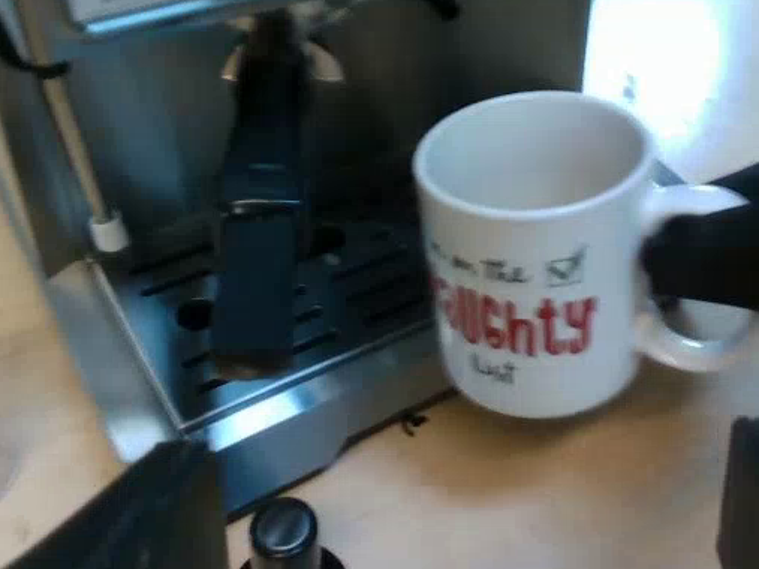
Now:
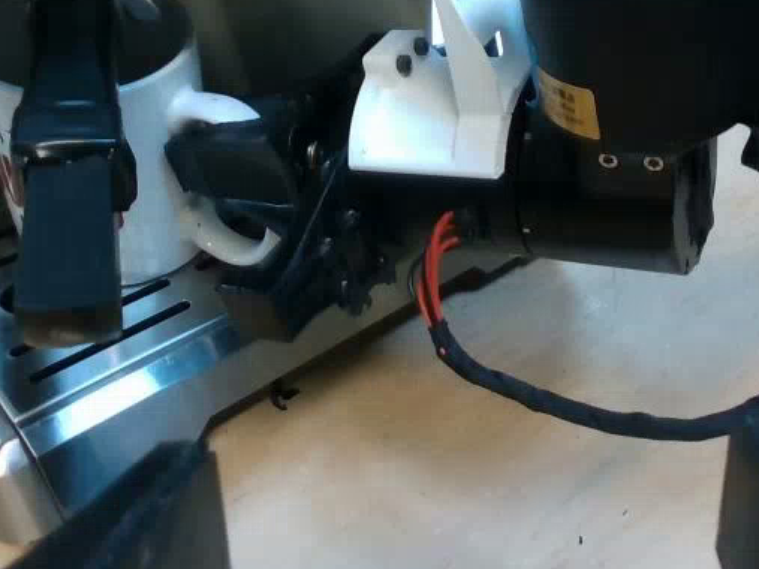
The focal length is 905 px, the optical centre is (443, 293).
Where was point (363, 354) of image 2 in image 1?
hidden
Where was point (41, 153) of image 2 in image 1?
[237, 210]
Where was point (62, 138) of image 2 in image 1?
[255, 197]
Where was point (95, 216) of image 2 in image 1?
[278, 268]
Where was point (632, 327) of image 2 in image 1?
[756, 389]
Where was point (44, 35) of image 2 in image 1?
[244, 101]
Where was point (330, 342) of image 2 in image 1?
hidden
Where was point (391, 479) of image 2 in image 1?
[505, 515]
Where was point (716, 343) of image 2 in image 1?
out of view
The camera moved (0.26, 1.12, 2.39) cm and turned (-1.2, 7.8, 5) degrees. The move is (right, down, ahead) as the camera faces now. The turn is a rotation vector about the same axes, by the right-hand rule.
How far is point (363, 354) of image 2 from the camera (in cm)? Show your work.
Same point in image 1: hidden, so can't triangulate
Estimated depth ~ 43.5 cm
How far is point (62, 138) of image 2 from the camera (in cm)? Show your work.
Same point in image 1: (255, 197)
Lens distortion: small
Corrected for the turn = (255, 197) rotated by (1.2, -7.8, -5) degrees = (112, 197)
Parallax in y = 197 - 138 = 59 px
Pixels from centre = 197 - 293 = -96 px
Depth = (focal length * move down - pixels from centre * move ahead) / parallax = (905 * 1.12 - (-96) * 2.39) / 59 = (1013.6 - (-229.44)) / 59 = 1243.04 / 59 = 21.1 cm
